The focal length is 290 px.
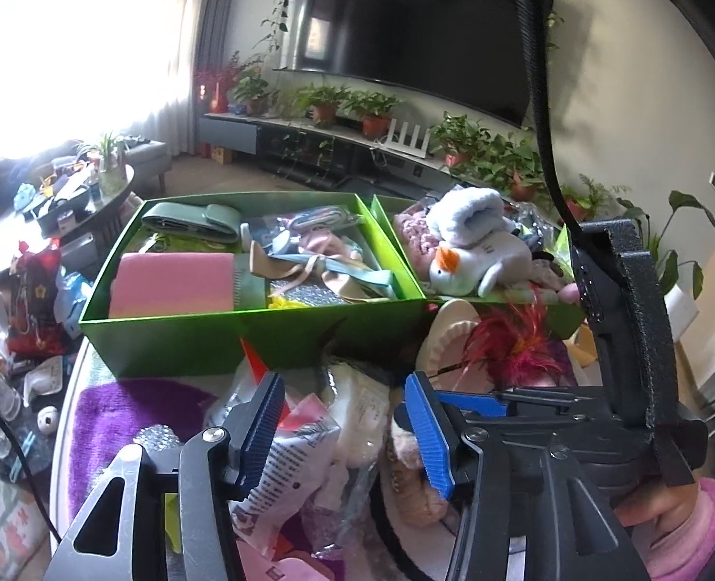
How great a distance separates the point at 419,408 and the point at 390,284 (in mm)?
183

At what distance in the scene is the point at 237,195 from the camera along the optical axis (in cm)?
31.5

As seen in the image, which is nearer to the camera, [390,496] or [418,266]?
[390,496]

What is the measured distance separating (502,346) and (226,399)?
215mm

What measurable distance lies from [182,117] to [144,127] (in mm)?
346

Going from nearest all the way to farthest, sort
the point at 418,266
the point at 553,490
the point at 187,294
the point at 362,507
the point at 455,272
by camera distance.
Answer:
1. the point at 553,490
2. the point at 362,507
3. the point at 187,294
4. the point at 455,272
5. the point at 418,266

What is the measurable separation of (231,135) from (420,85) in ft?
4.420

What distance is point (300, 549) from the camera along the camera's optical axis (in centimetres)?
12.1

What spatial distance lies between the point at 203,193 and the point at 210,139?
2.335 ft

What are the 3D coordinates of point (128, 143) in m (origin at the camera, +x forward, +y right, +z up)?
(1.205, -1.357, 0.905)

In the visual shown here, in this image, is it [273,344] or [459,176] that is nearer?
[273,344]

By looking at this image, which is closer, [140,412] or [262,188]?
[140,412]

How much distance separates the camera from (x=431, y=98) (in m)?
1.330

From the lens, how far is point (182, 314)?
183mm

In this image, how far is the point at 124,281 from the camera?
177mm

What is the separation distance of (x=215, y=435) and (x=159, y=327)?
13.1 cm

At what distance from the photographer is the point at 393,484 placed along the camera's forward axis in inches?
6.87

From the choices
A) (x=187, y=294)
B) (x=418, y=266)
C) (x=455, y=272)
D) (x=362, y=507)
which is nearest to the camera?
(x=362, y=507)

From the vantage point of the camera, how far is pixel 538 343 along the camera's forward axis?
217mm

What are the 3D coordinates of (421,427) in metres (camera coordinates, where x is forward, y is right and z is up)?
(0.089, 0.022, -0.045)

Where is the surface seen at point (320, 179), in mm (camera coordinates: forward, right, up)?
(1688, -216, 671)

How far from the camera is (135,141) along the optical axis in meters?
1.239

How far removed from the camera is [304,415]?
143 mm
